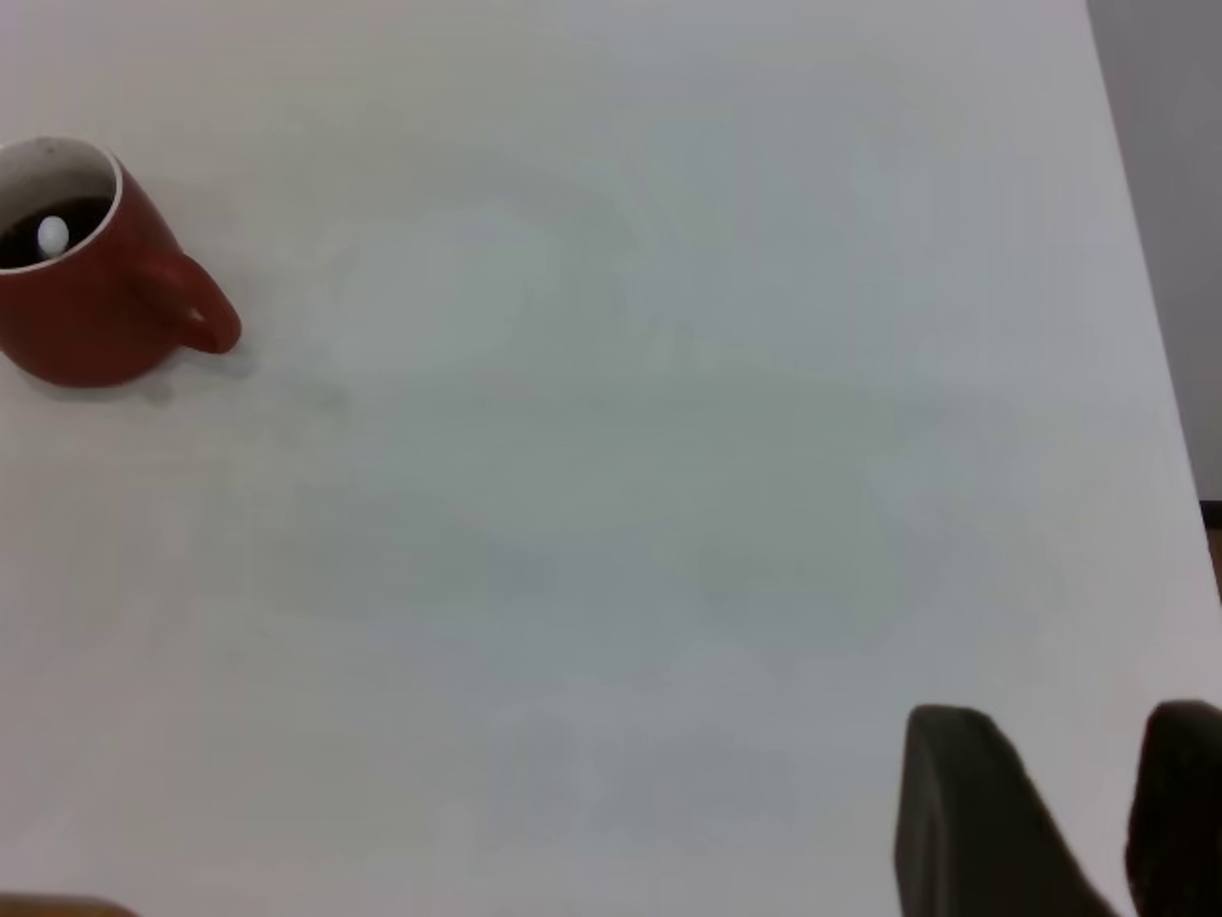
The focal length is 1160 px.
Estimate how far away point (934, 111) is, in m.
0.65
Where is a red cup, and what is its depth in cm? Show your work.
Position in the image: (86, 287)
Opposite edges: (121, 163), (121, 383)
Span in the image = 383 - 163 = 220 px
Actual span ≈ 10.5 cm
Depth = focal length × actual span / span in the image = 1160 × 10.5 / 220 = 55.4 cm
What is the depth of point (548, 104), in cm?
64.6
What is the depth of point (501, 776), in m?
0.47
